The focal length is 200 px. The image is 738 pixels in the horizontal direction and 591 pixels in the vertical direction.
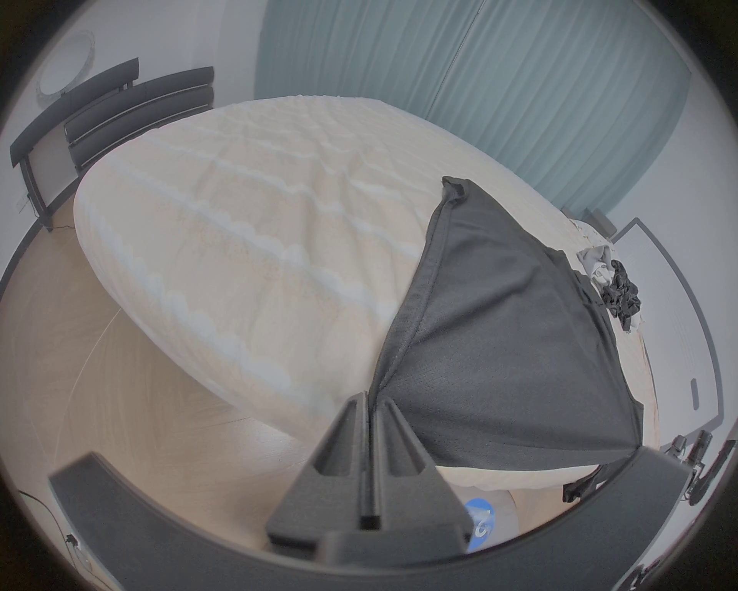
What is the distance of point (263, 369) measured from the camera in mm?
105

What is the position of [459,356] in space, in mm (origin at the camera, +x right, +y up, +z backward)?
(68, -44, -135)

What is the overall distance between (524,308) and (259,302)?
0.826 ft

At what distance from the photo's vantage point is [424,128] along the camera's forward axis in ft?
2.25

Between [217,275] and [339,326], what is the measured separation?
0.09m

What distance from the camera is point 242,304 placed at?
4.52 inches

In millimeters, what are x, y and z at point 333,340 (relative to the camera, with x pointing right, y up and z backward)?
(-21, -27, -122)

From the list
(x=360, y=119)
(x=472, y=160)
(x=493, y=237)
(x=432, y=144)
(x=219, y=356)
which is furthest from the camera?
(x=472, y=160)

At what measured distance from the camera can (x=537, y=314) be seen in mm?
188

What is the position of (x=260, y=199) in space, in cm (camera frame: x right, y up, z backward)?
(-10.2, 9.3, -16.6)

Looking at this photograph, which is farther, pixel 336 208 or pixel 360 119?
pixel 360 119

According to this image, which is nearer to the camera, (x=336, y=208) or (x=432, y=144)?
(x=336, y=208)

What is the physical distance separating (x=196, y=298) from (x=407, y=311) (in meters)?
0.14

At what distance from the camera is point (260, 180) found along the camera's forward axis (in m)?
0.18

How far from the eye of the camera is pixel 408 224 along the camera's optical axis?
212 millimetres

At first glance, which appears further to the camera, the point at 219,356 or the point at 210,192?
the point at 210,192

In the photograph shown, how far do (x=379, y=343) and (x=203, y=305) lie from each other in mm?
119

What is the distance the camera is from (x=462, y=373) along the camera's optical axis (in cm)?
12.8

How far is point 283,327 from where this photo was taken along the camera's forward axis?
116 mm

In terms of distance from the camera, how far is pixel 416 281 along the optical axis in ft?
0.52

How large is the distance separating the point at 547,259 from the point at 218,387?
1.549 feet

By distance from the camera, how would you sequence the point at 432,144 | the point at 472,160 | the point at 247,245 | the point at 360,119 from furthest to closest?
the point at 472,160
the point at 432,144
the point at 360,119
the point at 247,245

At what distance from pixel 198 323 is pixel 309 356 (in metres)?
0.08
